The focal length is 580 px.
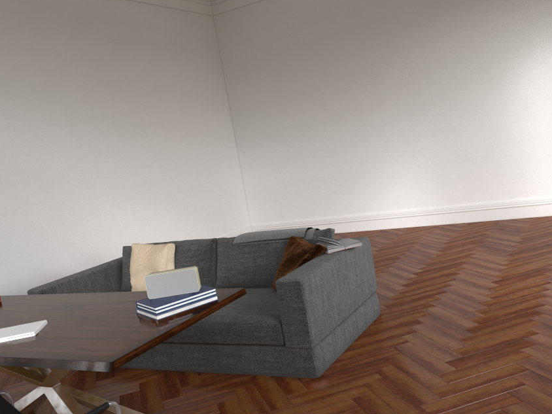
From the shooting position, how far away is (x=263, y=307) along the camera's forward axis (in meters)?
4.03

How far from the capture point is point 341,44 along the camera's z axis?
27.4 ft

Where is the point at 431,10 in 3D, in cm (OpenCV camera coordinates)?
(206, -259, 765)

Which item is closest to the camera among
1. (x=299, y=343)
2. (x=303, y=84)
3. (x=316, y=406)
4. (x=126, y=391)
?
(x=316, y=406)

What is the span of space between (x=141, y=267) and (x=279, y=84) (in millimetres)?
4621

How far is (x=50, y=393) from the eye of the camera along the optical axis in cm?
328

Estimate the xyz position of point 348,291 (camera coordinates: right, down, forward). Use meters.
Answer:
(0.53, 0.61, 4.18)

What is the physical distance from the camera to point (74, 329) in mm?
2908

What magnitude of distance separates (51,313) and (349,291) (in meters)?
2.01

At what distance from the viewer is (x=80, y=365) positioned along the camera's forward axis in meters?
2.39

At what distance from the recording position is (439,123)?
7.85 metres

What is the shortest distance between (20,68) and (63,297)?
133 inches

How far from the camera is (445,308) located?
4.53 m

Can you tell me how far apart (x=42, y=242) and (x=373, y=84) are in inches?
191

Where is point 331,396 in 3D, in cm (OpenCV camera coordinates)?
(33, 110, 334)

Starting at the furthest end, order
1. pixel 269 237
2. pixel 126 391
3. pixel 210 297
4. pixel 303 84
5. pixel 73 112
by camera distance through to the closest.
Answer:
pixel 303 84 → pixel 73 112 → pixel 269 237 → pixel 126 391 → pixel 210 297

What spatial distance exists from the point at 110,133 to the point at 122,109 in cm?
41

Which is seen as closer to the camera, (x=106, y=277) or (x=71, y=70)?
(x=106, y=277)

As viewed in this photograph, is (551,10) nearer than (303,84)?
Yes

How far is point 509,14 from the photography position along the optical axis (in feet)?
23.6

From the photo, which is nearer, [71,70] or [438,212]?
[71,70]

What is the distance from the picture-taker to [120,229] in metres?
7.13

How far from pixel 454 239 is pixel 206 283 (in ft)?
11.3
